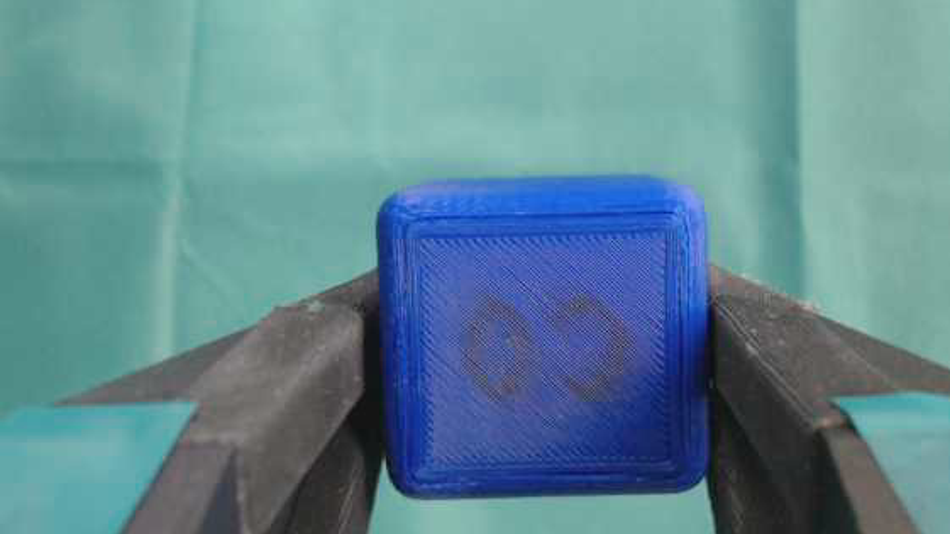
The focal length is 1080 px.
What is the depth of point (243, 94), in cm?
43.4
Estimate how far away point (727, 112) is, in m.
0.43
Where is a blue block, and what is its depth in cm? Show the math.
Position in the image: (544, 334)
Edges: (381, 341), (706, 333)
Size in pixels = √((706 − 381)² + (341 − 333)²) = 325 px
True size ≈ 4.3 cm
Distance = focal length × true size ÷ size in pixels = 1080 × 4.3 ÷ 325 = 14.3 cm
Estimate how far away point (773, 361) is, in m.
0.12
